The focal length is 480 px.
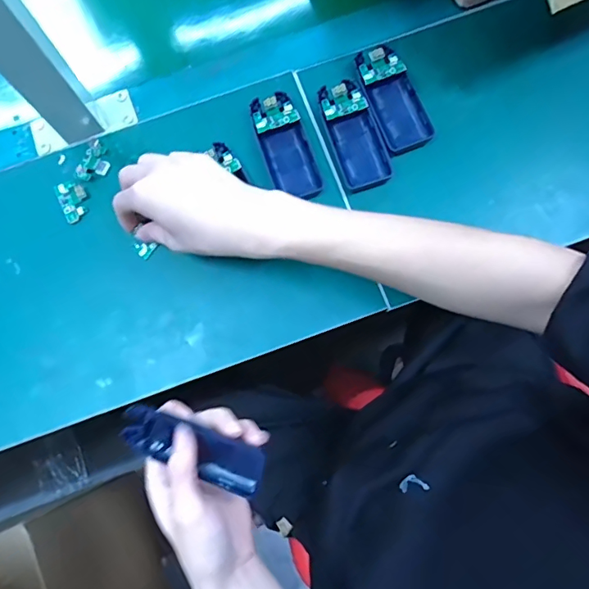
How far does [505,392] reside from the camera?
51.2 cm

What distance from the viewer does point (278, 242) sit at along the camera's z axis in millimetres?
347

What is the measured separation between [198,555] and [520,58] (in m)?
0.548

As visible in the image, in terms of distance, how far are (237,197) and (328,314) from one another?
5.63 inches

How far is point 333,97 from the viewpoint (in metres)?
0.447

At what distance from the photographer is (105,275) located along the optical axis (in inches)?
17.65

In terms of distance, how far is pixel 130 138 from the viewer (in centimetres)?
46.7

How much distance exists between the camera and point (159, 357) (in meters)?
0.430

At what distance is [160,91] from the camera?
482mm

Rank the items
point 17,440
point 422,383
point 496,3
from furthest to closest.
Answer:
1. point 422,383
2. point 496,3
3. point 17,440

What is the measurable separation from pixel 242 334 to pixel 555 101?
407 mm

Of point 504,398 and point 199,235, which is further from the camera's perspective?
point 504,398

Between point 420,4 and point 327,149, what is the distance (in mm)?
203

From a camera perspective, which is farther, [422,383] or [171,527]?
[422,383]

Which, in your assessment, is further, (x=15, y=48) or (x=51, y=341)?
(x=51, y=341)

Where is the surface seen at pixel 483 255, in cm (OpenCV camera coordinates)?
(13.2, -2.7, 33.5)

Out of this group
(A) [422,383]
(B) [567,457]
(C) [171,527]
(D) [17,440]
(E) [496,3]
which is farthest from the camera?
(A) [422,383]

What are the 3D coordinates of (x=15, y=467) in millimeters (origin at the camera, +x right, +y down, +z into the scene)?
(-647, 400, 1122)

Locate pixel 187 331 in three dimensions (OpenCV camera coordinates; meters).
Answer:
(-0.096, 0.033, 0.431)

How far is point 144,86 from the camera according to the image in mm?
479

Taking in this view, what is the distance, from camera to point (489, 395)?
51.8 cm

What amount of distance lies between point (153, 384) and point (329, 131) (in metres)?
0.279

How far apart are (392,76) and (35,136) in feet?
1.141
